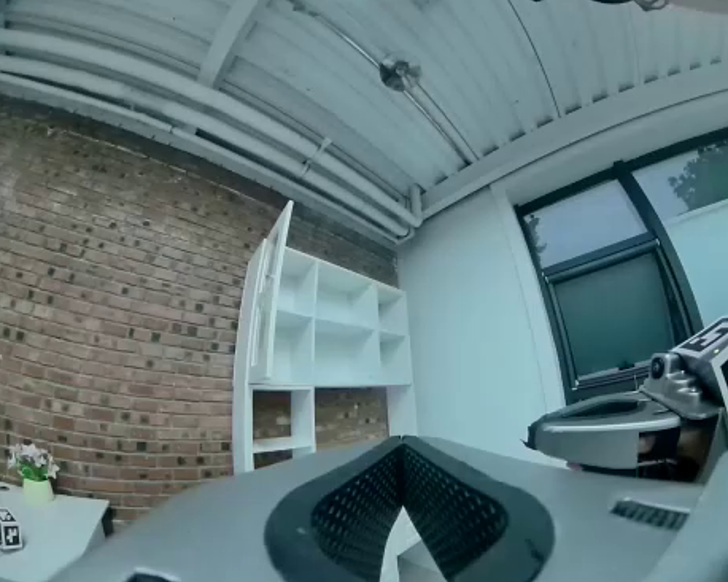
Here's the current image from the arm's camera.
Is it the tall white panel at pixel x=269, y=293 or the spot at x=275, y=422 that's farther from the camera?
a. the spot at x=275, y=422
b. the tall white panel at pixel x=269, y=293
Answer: a
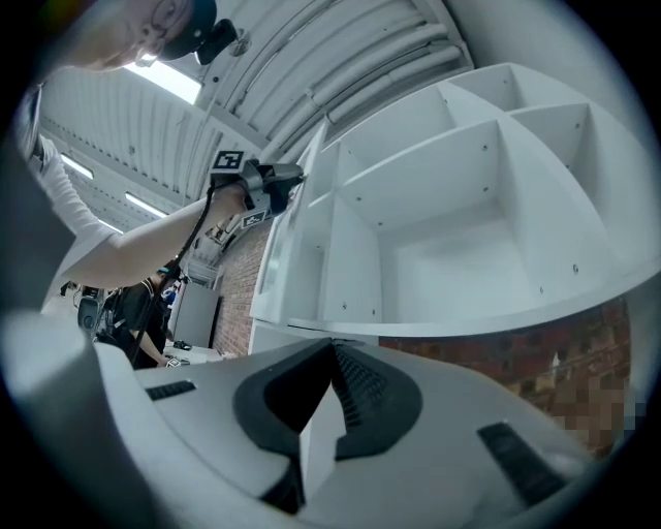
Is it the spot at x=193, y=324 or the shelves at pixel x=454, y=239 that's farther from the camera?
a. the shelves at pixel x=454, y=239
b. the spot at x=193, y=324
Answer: b
